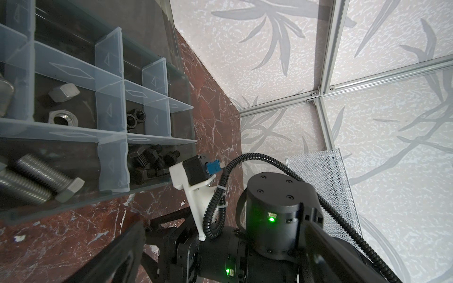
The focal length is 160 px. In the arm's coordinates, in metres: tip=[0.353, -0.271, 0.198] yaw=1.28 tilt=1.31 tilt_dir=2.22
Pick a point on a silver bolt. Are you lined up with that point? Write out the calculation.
Silver bolt: pixel (41, 170)
Where the gripper would land if it went straight down: (57, 228)
Gap right in the image ≈ -0.034 m
Gap up in the image ≈ 0.046 m
Image right, in the arm's axes = (cos(yaw), sin(yaw)) = (cos(1.28), sin(1.28)) = (0.287, 0.958)
Image up, in the arm's axes = (-sin(yaw), cos(yaw)) = (-0.958, 0.287)
Move = gap right × image right + gap up × image up = -0.034 × (0.287, 0.958) + 0.046 × (-0.958, 0.287) = (-0.054, -0.019) m
Goal = tip + move = (0.353, -0.271) + (-0.054, -0.019) = (0.299, -0.290) m
Length of the move = √((-0.054)² + (-0.019)²) = 0.057 m
Lined up (within 0.02 m)? 0.057 ≥ 0.02, so no
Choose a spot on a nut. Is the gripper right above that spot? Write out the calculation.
Nut: pixel (62, 93)
Where the gripper would land if it went straight down: (57, 228)
Gap right in the image ≈ -0.046 m (measured in the arm's xy plane; from this camera angle, the point appears right of the landing spot)
Gap up in the image ≈ 0.118 m
Image right, in the arm's axes = (cos(yaw), sin(yaw)) = (cos(1.28), sin(1.28)) = (0.287, 0.958)
Image up, in the arm's axes = (-sin(yaw), cos(yaw)) = (-0.958, 0.287)
Move = gap right × image right + gap up × image up = -0.046 × (0.287, 0.958) + 0.118 × (-0.958, 0.287) = (-0.126, -0.010) m
Goal = tip + move = (0.353, -0.271) + (-0.126, -0.010) = (0.227, -0.281) m
Length of the move = √((-0.126)² + (-0.010)²) = 0.126 m
Lined up (within 0.02 m)? 0.126 ≥ 0.02, so no
